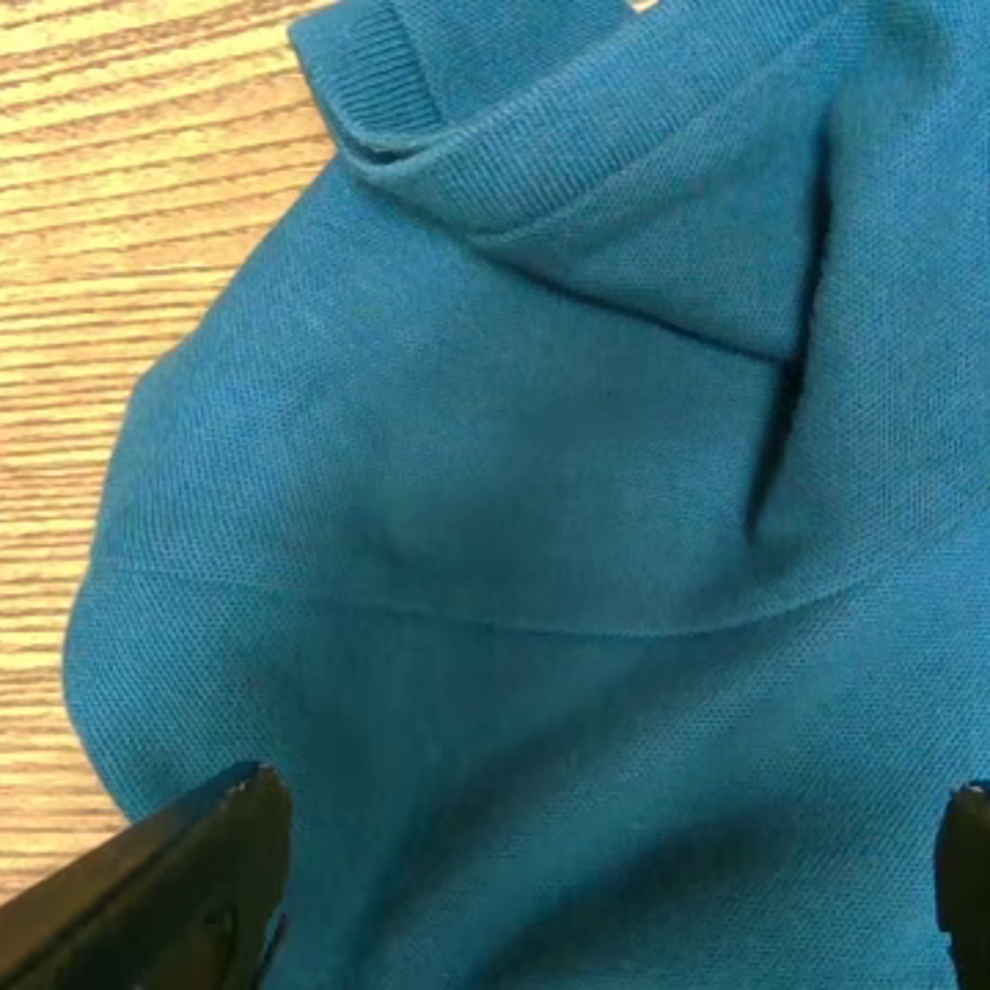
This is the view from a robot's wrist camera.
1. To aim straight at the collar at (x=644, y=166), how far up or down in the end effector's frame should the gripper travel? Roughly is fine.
2 inches up
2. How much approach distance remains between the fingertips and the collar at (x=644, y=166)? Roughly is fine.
3 inches
